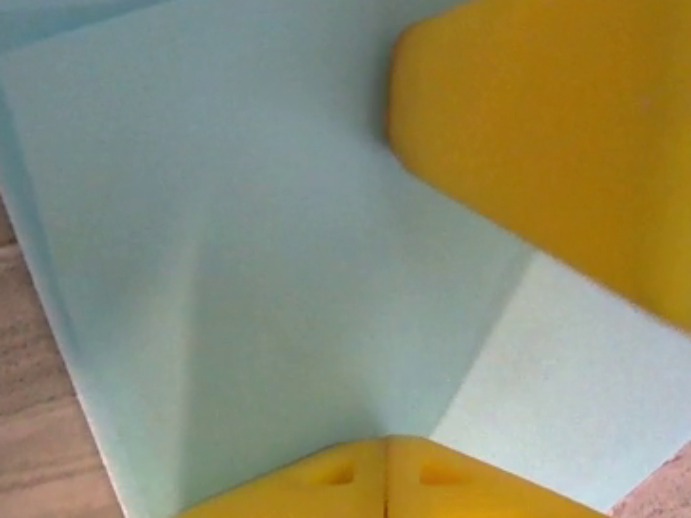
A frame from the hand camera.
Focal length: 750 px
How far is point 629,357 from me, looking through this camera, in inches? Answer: Point 629,357 sits about 4.7in away.
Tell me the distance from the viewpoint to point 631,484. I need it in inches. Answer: I'd say 5.0in.
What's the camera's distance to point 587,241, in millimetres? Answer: 61mm or so.
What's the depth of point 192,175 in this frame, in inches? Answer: The depth is 2.9in.
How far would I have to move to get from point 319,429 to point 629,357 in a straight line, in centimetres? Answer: Roughly 5.7cm.
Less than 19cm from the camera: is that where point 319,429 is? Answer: yes
